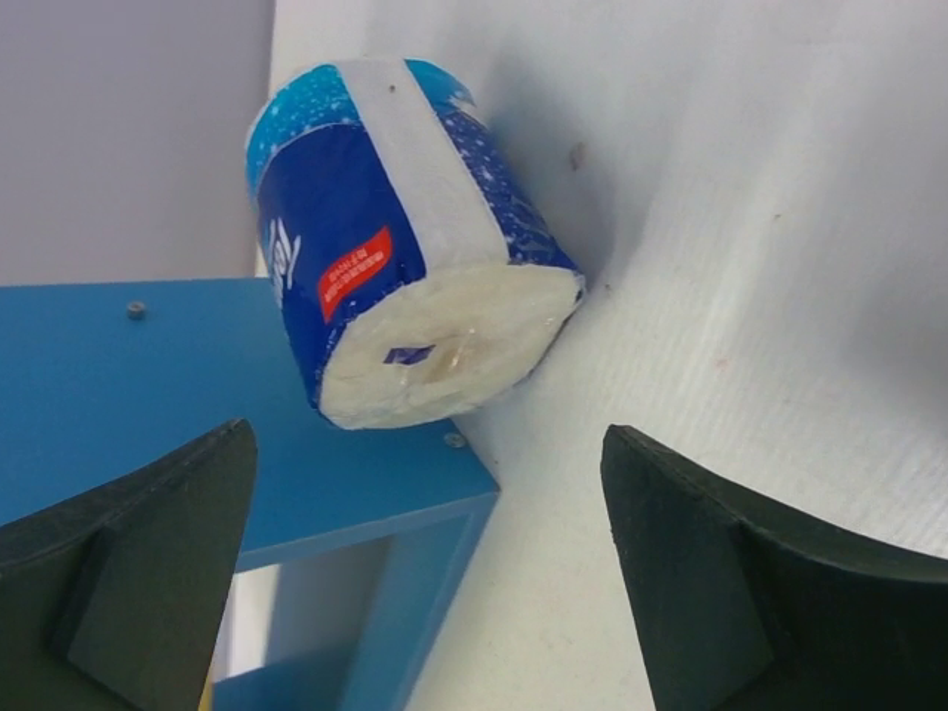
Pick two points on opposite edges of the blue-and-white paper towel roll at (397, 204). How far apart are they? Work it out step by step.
Physical size ≈ 14.6 cm
Edge pixels: (346, 61), (471, 408)
Size in the image = √((471 − 346)² + (408 − 61)²) = 369 px
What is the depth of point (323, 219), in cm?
21.1
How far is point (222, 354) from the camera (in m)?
0.337
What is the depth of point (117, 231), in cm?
54.8
